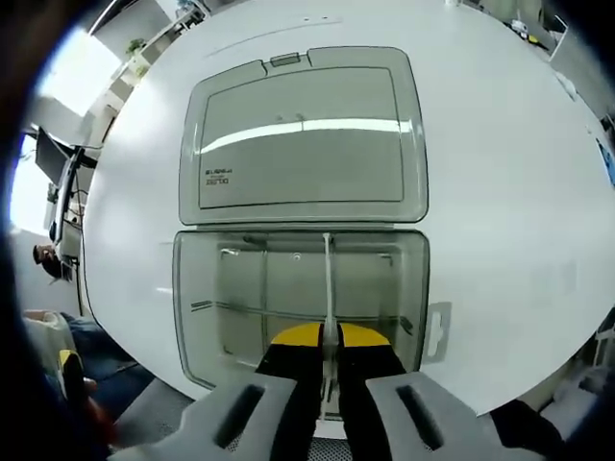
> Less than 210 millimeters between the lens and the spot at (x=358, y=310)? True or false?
true
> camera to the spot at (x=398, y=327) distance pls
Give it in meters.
Estimated at 0.129 meters.
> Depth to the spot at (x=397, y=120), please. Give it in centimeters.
It's about 10.0 centimeters away.
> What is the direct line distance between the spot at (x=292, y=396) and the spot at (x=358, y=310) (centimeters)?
That's roughly 9.4 centimeters.
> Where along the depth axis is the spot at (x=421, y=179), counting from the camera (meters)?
Roughly 0.102 meters.
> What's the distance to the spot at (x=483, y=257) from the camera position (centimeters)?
Roughly 12.6 centimeters from the viewpoint.
